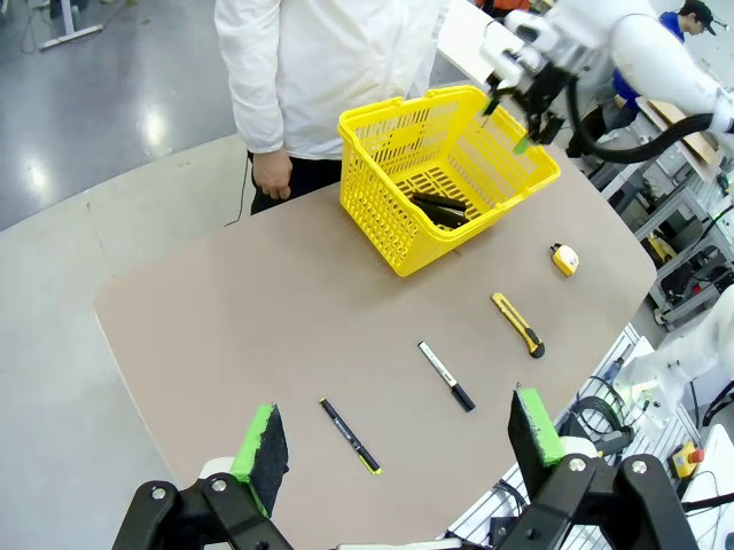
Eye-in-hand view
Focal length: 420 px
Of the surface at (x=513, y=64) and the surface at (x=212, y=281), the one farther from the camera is the surface at (x=212, y=281).
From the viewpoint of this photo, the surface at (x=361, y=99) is 73.1 centimetres away.
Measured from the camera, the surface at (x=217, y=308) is 60.3 centimetres away.
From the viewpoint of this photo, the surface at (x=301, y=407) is 56.8 centimetres away.
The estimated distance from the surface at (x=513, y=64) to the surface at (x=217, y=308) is 54.7 centimetres.
